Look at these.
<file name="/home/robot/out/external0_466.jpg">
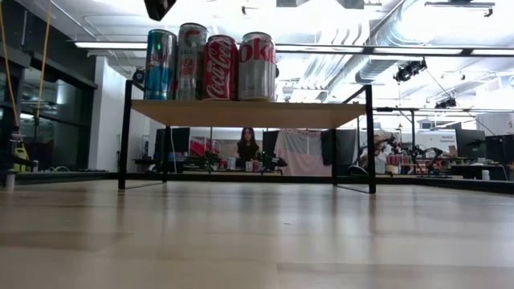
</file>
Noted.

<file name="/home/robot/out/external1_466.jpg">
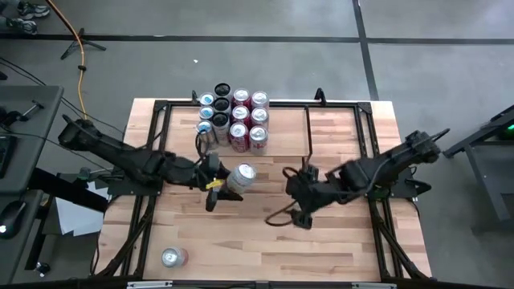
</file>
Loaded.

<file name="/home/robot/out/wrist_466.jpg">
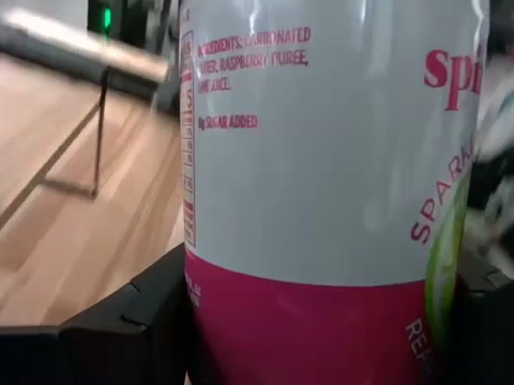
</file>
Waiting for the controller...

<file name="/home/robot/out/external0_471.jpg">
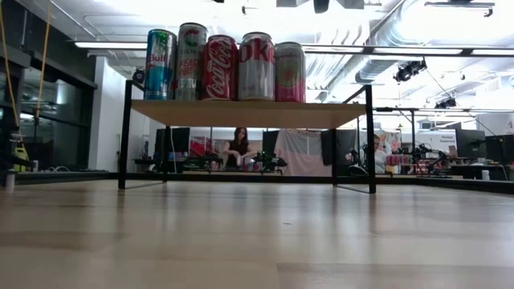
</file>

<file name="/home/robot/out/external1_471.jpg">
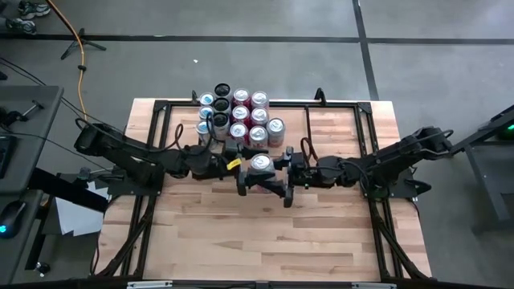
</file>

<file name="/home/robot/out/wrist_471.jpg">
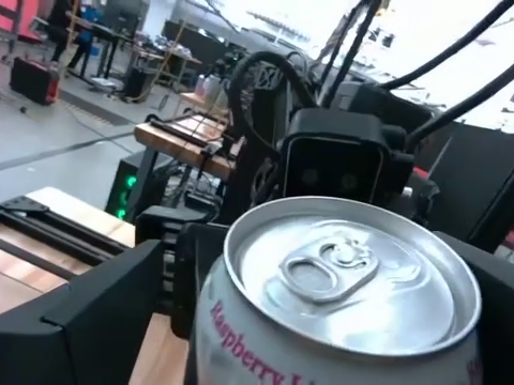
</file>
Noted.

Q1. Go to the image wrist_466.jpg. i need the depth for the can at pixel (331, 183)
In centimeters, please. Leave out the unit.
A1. 6.1

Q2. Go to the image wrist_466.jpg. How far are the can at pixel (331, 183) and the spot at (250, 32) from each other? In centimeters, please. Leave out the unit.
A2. 3.0

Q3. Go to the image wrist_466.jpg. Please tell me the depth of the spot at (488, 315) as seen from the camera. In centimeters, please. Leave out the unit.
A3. 6.6

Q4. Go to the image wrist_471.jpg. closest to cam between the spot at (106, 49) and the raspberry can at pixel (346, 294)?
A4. raspberry can at pixel (346, 294)

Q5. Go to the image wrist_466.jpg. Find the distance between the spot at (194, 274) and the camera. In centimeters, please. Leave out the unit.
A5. 7.7

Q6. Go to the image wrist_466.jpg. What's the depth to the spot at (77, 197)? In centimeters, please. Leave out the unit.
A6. 43.0

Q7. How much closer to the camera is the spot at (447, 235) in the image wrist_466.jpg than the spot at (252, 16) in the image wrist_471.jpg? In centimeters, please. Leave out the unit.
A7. 500.4

